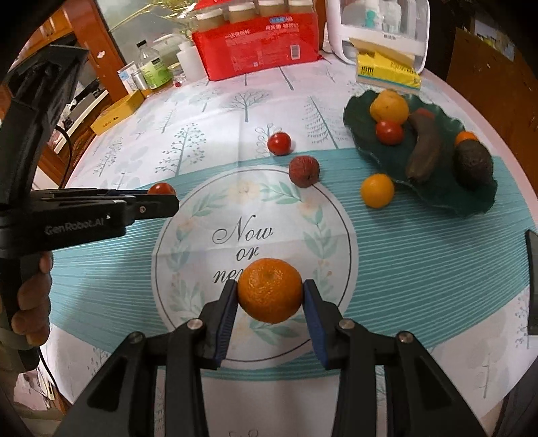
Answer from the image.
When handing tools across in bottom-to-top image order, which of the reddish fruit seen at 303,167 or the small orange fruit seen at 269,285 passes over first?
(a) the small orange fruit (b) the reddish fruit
a
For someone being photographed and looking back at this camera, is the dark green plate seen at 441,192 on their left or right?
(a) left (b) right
a
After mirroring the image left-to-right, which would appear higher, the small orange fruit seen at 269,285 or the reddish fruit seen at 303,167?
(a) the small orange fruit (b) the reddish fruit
b
